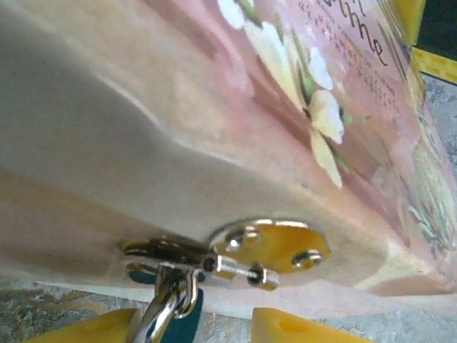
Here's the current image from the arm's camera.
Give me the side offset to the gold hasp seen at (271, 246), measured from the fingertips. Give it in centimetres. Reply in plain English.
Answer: The left/right displacement of the gold hasp seen at (271, 246) relative to the tool tip is 1.4 centimetres to the right.
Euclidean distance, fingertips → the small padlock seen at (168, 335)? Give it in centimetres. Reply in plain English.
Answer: Measured at the fingertips, my distance to the small padlock seen at (168, 335) is 1.6 centimetres.
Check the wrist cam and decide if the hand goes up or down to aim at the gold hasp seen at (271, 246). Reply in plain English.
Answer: The gripper, to aim squarely at the gold hasp seen at (271, 246), must move in the image up.
